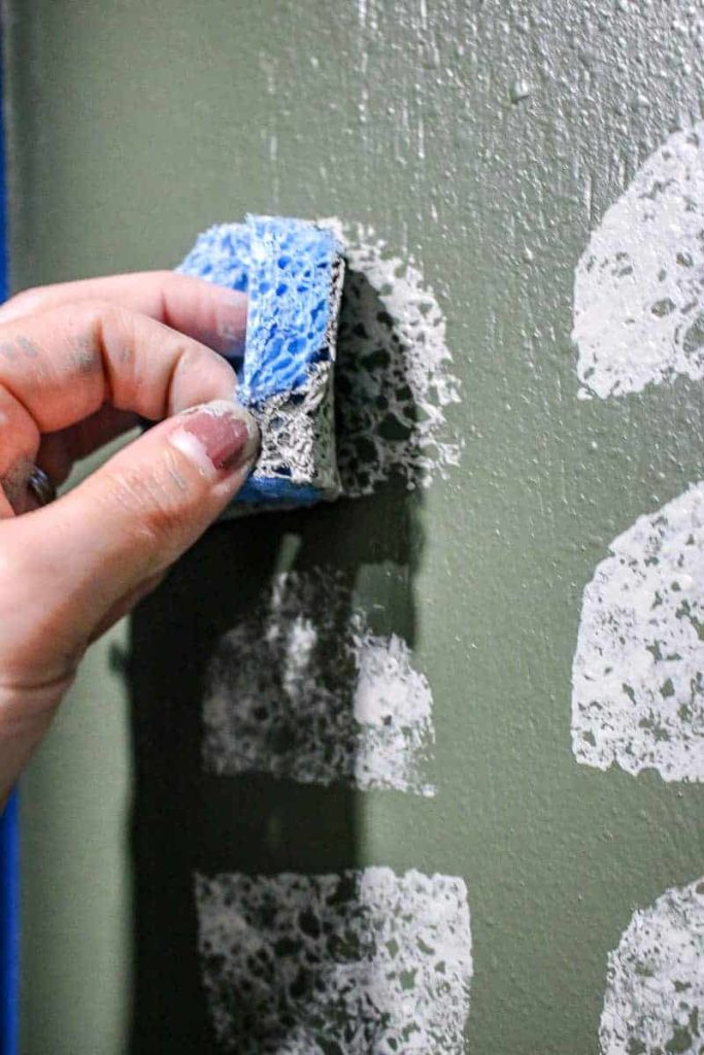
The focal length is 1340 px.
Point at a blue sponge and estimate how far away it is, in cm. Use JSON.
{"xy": [281, 349], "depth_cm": 24.4}
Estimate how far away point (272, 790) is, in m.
0.27
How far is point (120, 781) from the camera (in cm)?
29.6
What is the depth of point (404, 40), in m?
0.26
